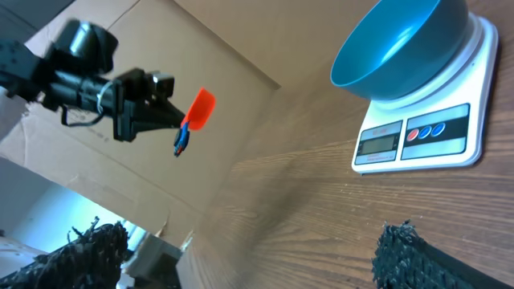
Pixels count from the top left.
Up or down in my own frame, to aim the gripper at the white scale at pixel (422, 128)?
Down.
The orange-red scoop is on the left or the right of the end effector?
Left.
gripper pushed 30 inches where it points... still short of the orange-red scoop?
No.
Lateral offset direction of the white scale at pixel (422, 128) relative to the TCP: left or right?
Right.
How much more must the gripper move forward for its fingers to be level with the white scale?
7.8 inches.
